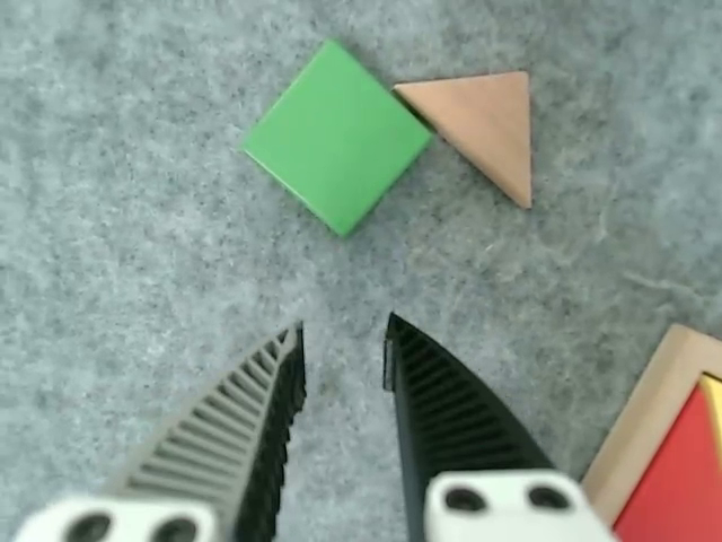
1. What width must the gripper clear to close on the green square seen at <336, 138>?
3.4 cm, roughly.
